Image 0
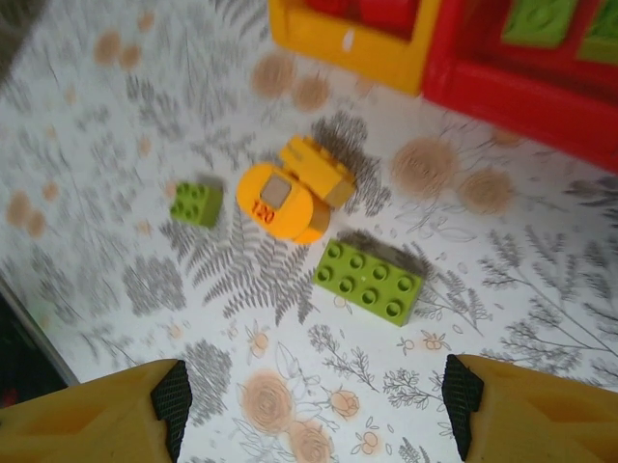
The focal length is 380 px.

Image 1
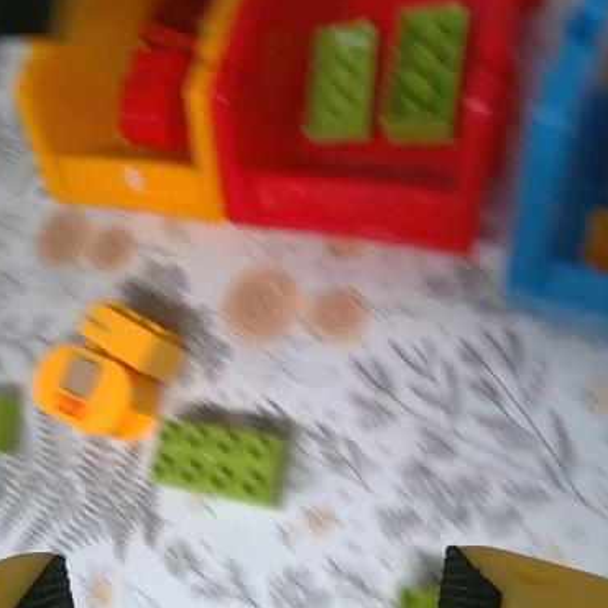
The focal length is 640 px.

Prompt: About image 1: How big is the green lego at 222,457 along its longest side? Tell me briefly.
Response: close to 6.5cm

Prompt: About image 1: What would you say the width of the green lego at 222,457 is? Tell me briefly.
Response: Just about 3.4cm.

